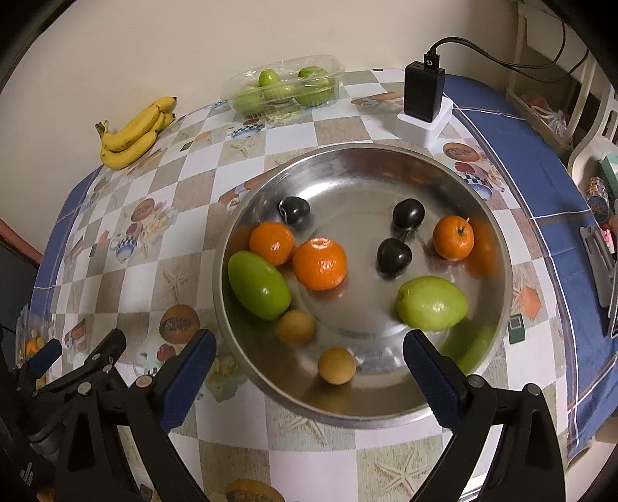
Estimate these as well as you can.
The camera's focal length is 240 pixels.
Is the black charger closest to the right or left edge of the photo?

right

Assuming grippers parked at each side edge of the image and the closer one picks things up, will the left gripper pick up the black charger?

no

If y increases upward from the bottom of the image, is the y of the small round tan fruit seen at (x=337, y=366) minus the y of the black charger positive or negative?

negative

